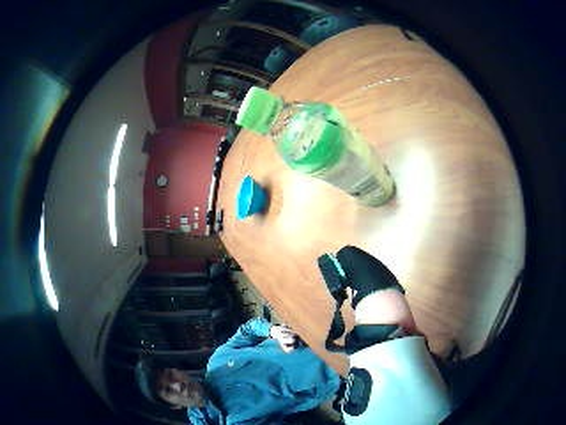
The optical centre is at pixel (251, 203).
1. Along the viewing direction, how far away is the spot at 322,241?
28.8 cm
